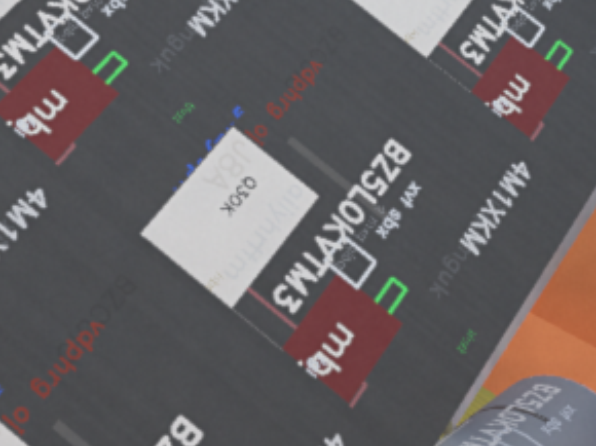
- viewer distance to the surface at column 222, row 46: 25.5 cm
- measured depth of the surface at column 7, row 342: 22.1 cm
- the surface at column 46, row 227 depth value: 23.0 cm
